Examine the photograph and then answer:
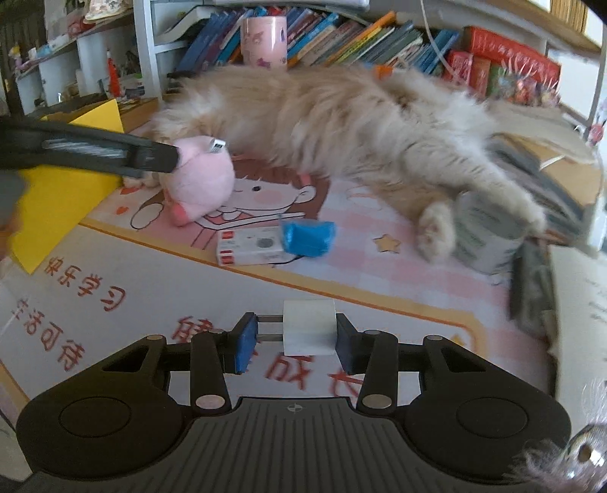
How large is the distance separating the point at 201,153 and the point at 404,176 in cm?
20.8

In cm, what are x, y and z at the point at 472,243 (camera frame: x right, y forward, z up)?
(16.0, 21.6, 0.7)

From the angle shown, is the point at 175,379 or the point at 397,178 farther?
the point at 397,178

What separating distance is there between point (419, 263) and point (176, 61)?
0.690 m

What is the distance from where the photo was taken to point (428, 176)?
26.3 centimetres

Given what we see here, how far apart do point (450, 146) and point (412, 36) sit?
11.84 inches

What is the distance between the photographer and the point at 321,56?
448 mm

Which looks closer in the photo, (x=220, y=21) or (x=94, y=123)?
(x=94, y=123)

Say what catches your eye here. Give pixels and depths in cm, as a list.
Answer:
- white plug charger (309, 332): 12.3 cm
- small white box (250, 250): 21.9 cm
- plush toy (205, 182): 24.0 cm
- mat (379, 273): 22.2 cm
- grey tape roll (486, 235): 20.4 cm

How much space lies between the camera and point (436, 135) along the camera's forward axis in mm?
256

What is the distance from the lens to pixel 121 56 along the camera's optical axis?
2.273 ft

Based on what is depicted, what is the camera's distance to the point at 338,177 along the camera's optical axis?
32.1cm

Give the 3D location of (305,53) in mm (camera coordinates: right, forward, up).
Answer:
(25, 454, 387)

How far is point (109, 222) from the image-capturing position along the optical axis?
26.8 centimetres

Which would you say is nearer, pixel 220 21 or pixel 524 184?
pixel 524 184

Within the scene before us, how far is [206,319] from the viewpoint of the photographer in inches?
7.53

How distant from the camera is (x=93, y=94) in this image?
598 mm

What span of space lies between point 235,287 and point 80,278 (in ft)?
0.515
